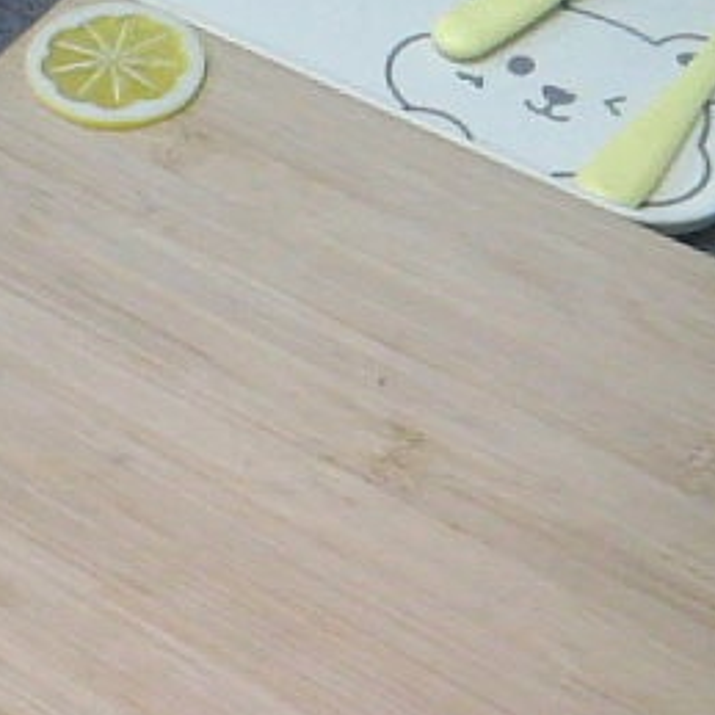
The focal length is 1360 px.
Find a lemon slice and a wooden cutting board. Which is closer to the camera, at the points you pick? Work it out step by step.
Lemon slice: pixel (111, 64), depth ≈ 44.5 cm
Wooden cutting board: pixel (258, 451), depth ≈ 37.0 cm
Compare the depths: 37.0 < 44.5
Closer: wooden cutting board
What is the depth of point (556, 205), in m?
0.421
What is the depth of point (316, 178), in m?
0.425
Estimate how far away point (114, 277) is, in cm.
40.1
